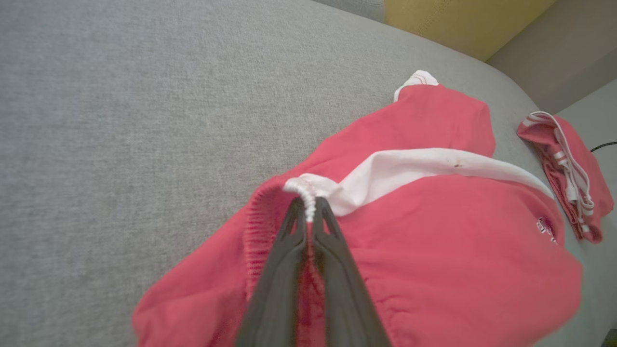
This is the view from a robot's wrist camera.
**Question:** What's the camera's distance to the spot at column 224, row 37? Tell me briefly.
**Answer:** I'd say 17.0 cm.

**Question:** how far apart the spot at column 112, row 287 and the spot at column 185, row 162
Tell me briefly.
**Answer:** ~6.2 cm

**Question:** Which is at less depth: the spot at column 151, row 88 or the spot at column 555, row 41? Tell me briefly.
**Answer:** the spot at column 151, row 88

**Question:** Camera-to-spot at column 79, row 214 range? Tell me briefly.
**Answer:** The spot at column 79, row 214 sits about 9.4 cm away.

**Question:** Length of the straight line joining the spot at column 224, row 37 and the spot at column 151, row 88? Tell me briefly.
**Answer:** That's roughly 7.3 cm.

